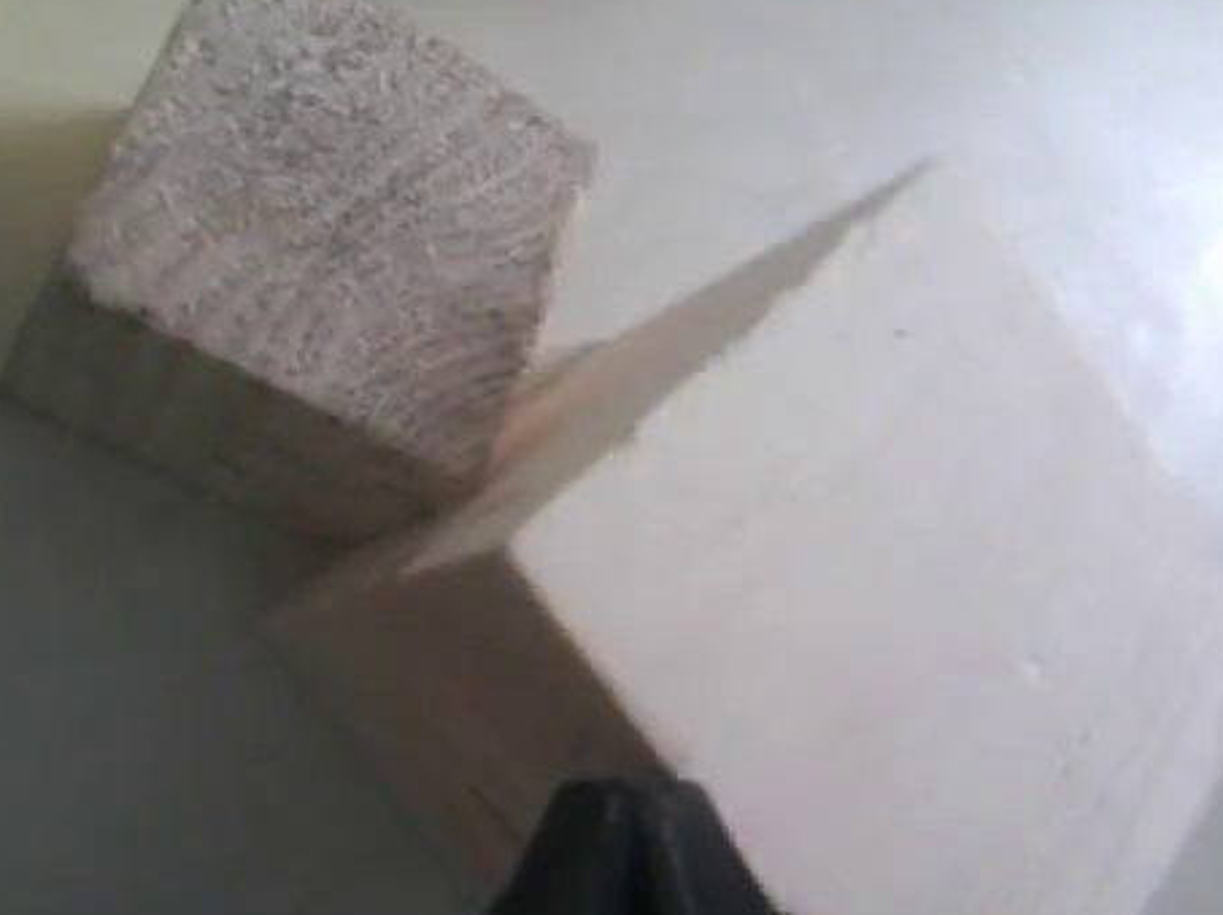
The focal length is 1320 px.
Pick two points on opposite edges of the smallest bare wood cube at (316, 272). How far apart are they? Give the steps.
True size: about 6.4 cm
Edges: (209, 488), (433, 39)
Size in the image = sqrt((433 - 209)^2 + (488 - 39)^2) = 502 px
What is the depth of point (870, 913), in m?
0.13
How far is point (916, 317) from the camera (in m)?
0.15
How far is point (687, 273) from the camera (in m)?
0.23
